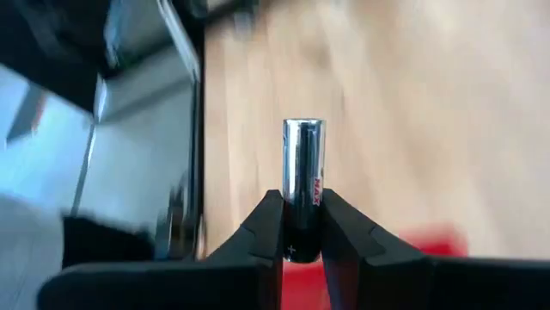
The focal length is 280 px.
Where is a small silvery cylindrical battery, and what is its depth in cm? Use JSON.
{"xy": [302, 130], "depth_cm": 8.7}
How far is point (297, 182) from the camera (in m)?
0.089
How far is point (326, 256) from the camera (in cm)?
8.7
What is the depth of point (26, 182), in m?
2.415
